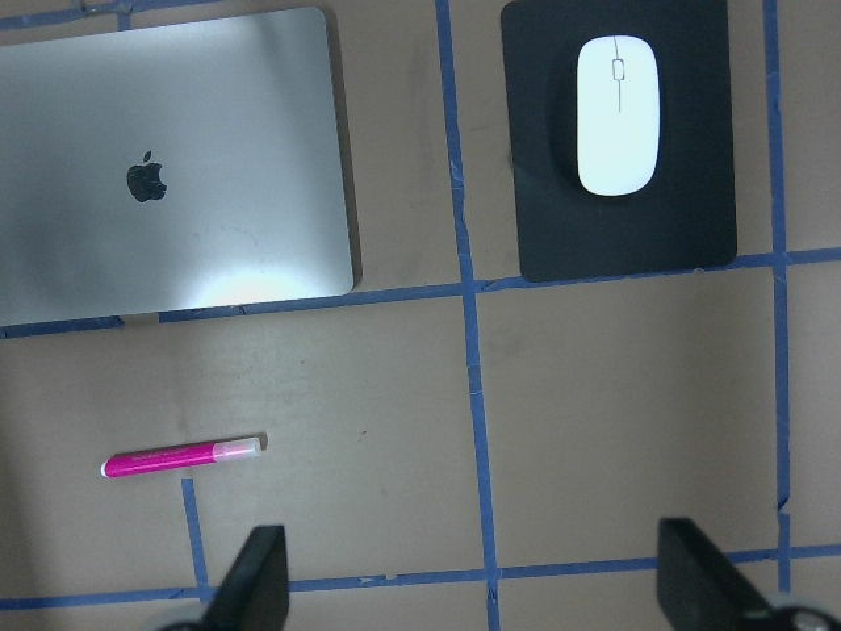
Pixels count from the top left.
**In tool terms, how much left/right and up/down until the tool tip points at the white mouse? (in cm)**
right 12.6 centimeters, up 19.2 centimeters

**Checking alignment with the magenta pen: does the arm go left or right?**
left

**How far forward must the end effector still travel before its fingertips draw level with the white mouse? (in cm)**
around 29.8 centimeters

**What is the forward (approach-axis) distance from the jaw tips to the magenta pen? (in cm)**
around 33.4 centimeters

